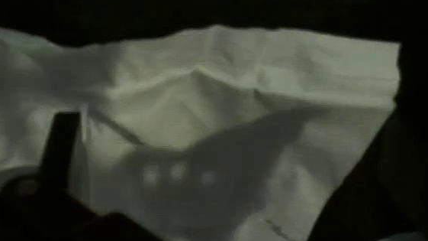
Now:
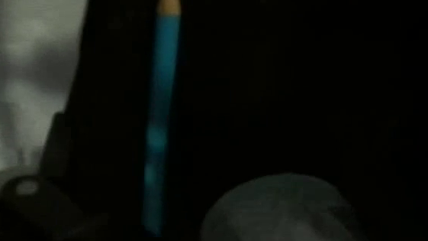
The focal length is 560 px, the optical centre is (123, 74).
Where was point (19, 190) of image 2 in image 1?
on the gripper
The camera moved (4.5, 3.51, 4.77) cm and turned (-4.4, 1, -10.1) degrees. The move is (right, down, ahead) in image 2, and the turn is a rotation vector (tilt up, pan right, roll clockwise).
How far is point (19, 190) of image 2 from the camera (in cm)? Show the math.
In image 1: it moves with the camera, so can't triangulate
Estimated depth ≈ 11.4 cm
